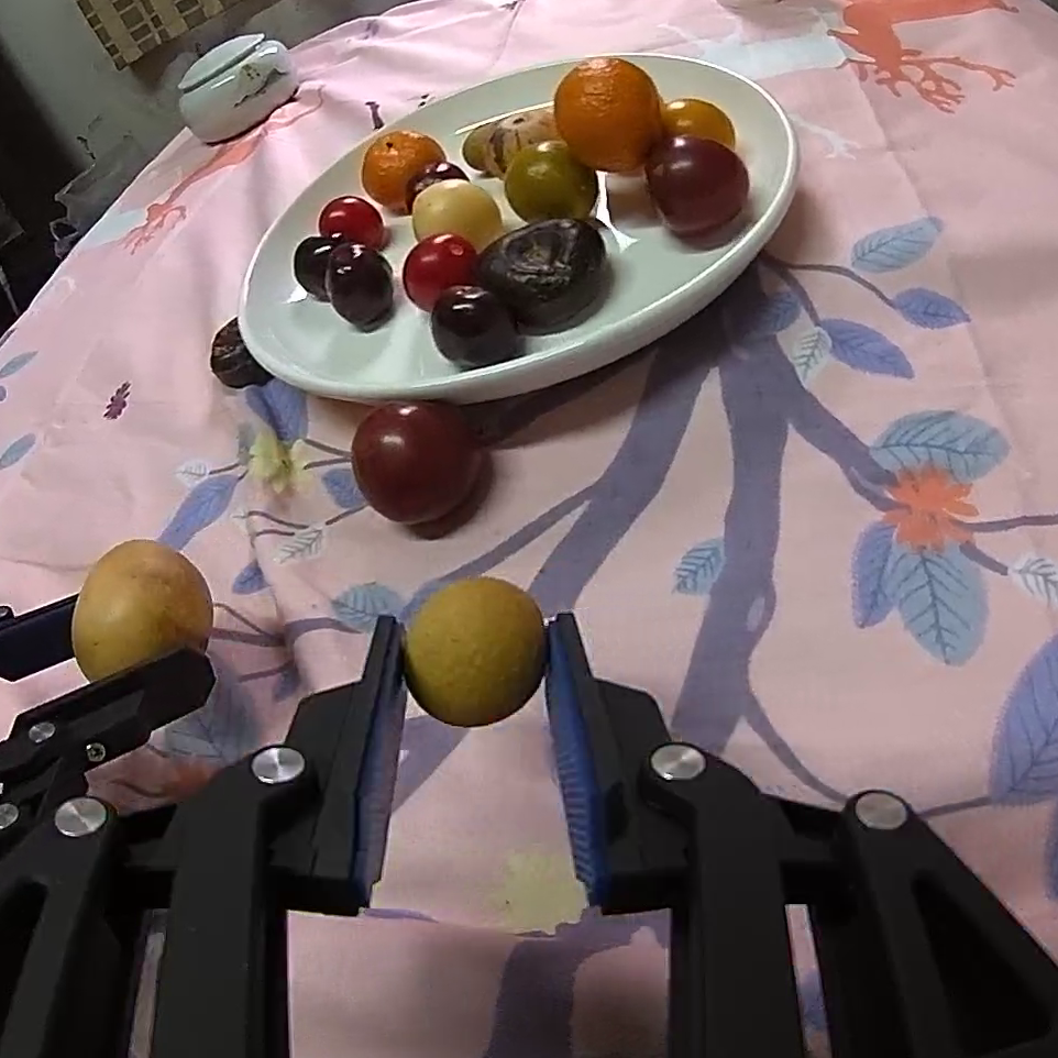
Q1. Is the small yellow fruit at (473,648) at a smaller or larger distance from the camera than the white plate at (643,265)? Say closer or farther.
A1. Closer.

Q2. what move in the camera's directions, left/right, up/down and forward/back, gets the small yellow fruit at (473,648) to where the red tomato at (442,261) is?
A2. Left 1.3 centimeters / up 10.7 centimeters / forward 13.9 centimeters.

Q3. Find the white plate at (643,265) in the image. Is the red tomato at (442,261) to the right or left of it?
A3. Left.

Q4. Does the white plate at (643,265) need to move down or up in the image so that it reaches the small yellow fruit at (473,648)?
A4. Down.

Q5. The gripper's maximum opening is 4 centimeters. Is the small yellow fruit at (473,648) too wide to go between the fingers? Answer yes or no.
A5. No.

